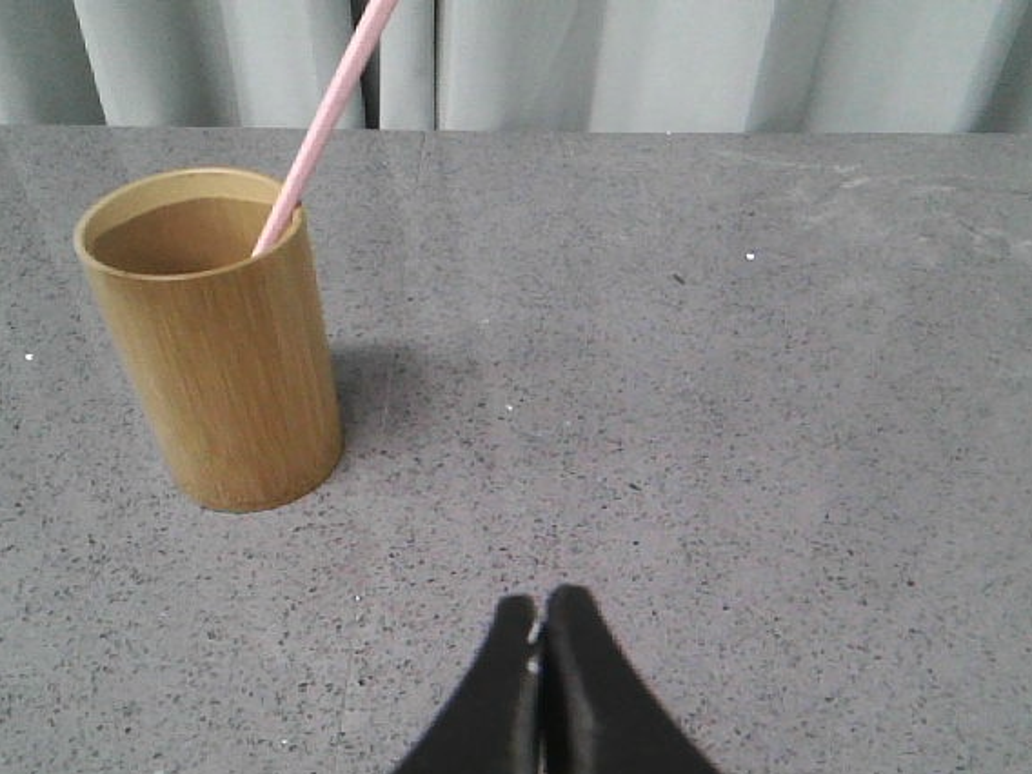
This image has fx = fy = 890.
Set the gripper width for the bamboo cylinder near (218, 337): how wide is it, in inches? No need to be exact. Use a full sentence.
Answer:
Measured across, the bamboo cylinder near (218, 337) comes to 3 inches.
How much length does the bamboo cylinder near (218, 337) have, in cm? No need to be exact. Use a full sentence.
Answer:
The span of the bamboo cylinder near (218, 337) along its longest direction is 15 centimetres.
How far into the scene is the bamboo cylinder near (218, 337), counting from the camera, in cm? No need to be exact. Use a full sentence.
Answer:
Along the camera's viewing axis, the bamboo cylinder near (218, 337) is 33 centimetres out.
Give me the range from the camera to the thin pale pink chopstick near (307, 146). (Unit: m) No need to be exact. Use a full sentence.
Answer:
In camera coordinates, the thin pale pink chopstick near (307, 146) has a depth of 0.33 metres.
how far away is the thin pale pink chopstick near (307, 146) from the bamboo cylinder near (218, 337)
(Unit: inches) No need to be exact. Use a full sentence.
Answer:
A straight line from the bamboo cylinder near (218, 337) to the thin pale pink chopstick near (307, 146) would be 3 inches long.
